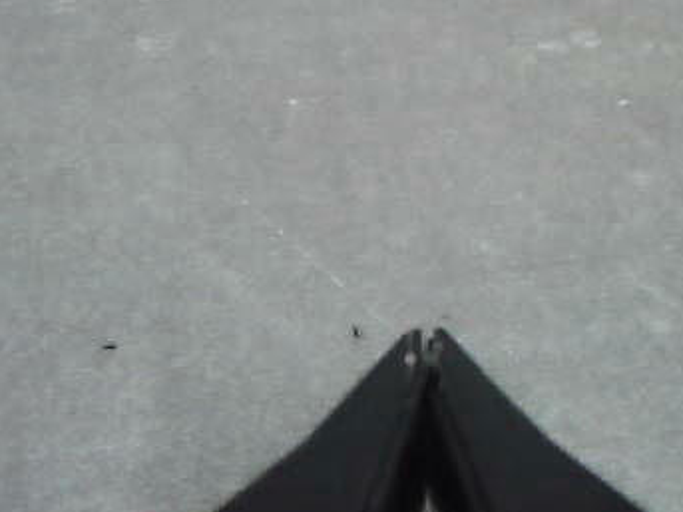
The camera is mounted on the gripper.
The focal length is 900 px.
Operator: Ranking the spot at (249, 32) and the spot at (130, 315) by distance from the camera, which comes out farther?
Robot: the spot at (249, 32)
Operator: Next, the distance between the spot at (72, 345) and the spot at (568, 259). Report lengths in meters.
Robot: ~0.159 metres
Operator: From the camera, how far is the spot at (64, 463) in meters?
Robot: ~0.249 metres
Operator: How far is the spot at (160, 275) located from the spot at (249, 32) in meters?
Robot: ~0.171 metres
